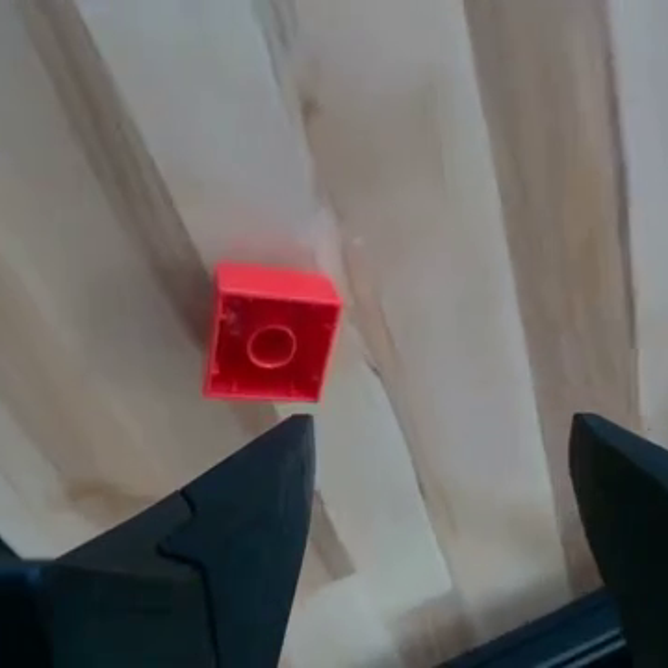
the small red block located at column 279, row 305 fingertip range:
6.6 cm
